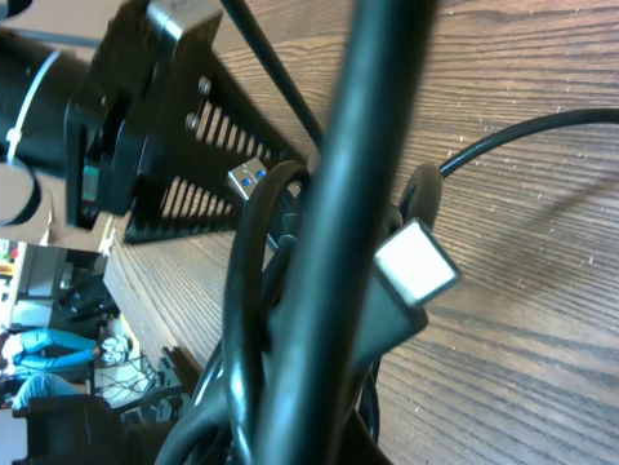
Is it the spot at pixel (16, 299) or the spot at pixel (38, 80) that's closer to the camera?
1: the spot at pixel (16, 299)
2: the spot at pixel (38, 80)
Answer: 2: the spot at pixel (38, 80)
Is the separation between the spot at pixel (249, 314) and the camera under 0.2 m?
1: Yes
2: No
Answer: 1: Yes
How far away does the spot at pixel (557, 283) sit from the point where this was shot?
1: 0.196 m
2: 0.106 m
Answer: 1: 0.196 m
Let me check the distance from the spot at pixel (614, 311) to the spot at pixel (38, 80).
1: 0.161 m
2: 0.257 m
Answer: 2: 0.257 m
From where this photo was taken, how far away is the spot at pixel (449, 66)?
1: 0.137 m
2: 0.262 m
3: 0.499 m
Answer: 2: 0.262 m
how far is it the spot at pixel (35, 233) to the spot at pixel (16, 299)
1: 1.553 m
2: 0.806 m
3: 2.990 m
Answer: 3: 2.990 m
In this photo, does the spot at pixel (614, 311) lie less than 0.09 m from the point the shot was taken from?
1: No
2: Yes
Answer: 1: No
